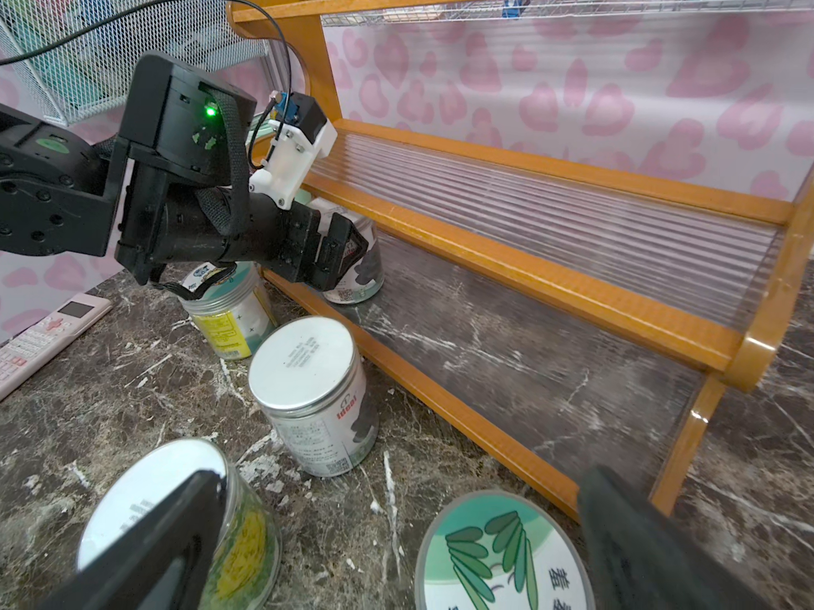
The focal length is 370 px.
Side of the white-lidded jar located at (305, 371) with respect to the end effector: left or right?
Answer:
Left
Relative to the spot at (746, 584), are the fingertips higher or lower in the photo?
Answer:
Higher
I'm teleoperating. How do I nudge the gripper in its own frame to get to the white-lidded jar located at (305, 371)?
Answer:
6.9 cm to the left, then 9.4 cm down, then 15.8 cm forward
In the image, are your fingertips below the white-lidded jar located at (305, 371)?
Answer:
Yes
